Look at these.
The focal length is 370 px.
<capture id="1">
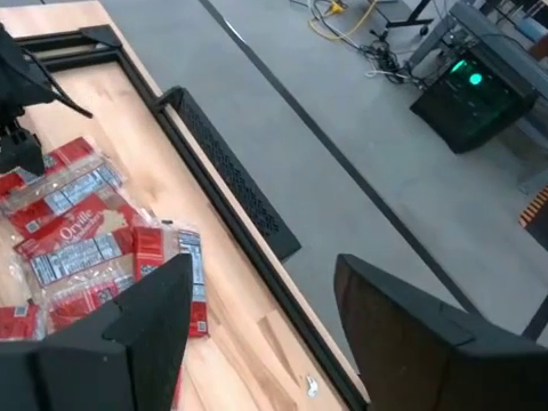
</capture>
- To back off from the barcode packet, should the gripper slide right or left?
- Right
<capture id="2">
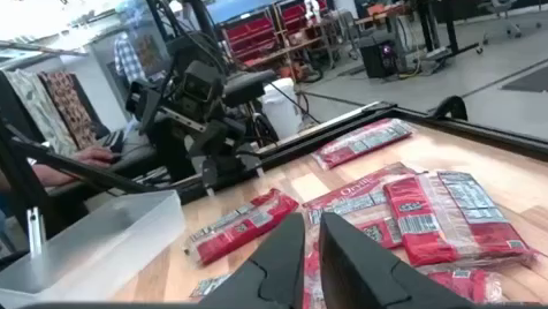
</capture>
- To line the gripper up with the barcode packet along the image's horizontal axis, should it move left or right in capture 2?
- Right
